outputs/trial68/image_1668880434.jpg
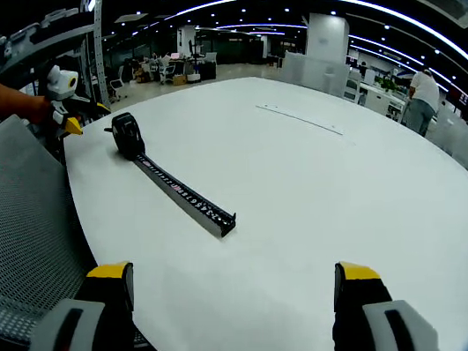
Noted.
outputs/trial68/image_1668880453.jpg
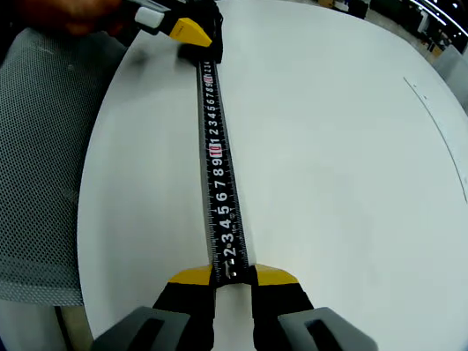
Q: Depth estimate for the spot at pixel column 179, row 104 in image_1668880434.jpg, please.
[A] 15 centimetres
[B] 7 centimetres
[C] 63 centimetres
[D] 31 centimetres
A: C
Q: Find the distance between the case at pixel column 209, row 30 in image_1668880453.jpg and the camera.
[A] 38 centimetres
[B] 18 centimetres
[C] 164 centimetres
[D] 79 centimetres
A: B
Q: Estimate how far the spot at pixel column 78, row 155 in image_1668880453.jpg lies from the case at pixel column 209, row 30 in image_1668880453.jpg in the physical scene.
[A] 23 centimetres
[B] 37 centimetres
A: A
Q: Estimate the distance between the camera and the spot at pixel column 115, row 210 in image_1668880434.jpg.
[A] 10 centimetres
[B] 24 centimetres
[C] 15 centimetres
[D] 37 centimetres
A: B
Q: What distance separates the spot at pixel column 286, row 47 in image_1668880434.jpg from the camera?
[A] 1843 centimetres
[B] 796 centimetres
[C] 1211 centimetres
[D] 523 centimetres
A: D
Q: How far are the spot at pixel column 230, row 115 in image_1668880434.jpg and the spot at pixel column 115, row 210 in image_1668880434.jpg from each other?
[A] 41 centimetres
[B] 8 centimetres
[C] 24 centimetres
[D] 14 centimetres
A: A
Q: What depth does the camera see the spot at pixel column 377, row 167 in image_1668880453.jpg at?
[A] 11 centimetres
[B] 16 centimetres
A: B
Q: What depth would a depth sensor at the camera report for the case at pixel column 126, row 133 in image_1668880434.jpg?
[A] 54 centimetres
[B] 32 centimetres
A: B
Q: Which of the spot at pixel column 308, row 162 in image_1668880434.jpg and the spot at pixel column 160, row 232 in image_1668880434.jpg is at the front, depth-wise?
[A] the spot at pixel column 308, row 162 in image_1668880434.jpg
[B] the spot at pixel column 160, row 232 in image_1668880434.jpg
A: B
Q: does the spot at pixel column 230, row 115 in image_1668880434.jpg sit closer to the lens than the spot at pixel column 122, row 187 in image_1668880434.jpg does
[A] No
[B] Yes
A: A
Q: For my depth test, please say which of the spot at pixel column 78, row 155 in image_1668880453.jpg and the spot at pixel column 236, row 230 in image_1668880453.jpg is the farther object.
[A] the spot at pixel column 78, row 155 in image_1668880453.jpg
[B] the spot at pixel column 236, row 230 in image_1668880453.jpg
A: A
